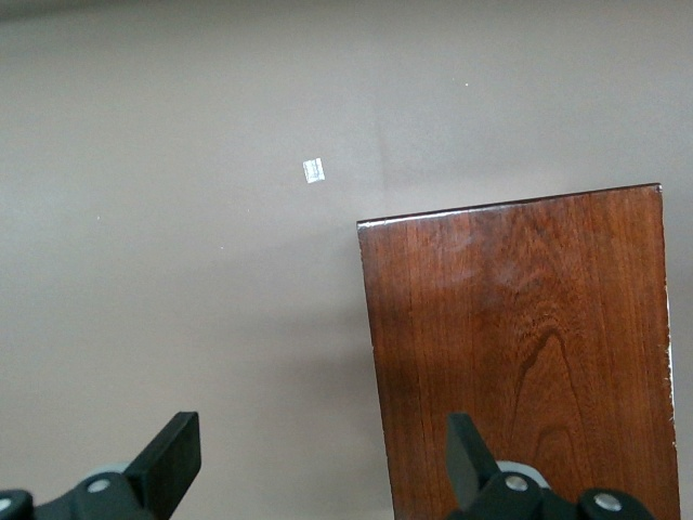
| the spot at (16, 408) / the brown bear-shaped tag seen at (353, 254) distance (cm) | not visible |
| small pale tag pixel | (314, 171) |
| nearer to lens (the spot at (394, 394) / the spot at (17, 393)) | spot at (394, 394) |
